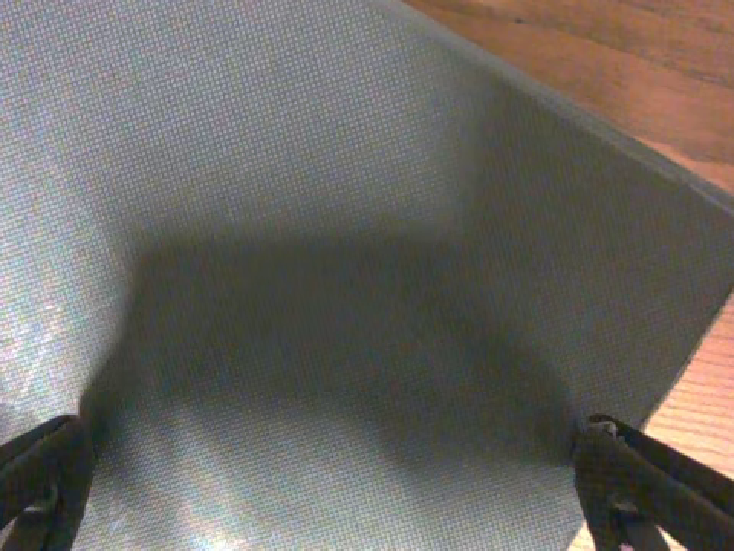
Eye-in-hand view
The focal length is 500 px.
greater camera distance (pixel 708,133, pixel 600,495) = Pixel 708,133.
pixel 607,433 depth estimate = 9.2 cm.
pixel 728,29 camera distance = 17.7 cm.
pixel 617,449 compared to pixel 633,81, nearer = Pixel 617,449.
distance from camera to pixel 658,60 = 17.7 cm.
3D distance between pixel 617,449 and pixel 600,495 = 1.2 cm.
